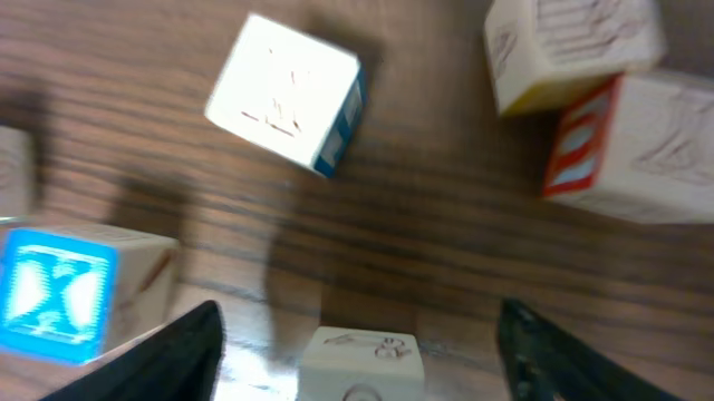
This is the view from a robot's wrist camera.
Ignoring sideways offset, the block at pixel [288, 98] is ahead of the fingertips along the gripper's axis by 18 mm.
The gripper is lined up with the block at pixel [288, 98] once it moves 16 mm to the left and 57 mm up.
Distance from the claw tips to the cube at pixel [360, 367] is estimated at 11 mm.
